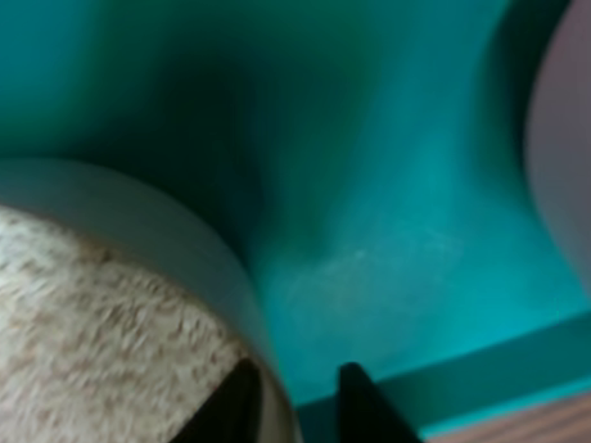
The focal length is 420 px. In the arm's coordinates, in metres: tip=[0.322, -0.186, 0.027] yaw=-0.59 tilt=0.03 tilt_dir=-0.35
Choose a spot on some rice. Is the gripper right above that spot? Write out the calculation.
Rice: pixel (61, 339)
Spot straight below the gripper: (293, 300)
Offset right in the image ≈ -0.064 m
Offset up in the image ≈ -0.004 m
Image right, in the arm's axes = (cos(yaw), sin(yaw)) = (cos(-0.59), sin(-0.59)) = (0.831, -0.556)
Image up, in the arm's axes = (-sin(yaw), cos(yaw)) = (0.556, 0.831)
Move = offset right × image right + offset up × image up = -0.064 × (0.831, -0.556) + (-0.004) × (0.556, 0.831) = (-0.055, 0.032) m
Target = tip + move = (0.322, -0.186) + (-0.055, 0.032) = (0.267, -0.154) m
Distance to move = √((-0.055)² + 0.032²) = 0.064 m
Lined up (within 0.02 m)? 0.064 ≥ 0.02, so no
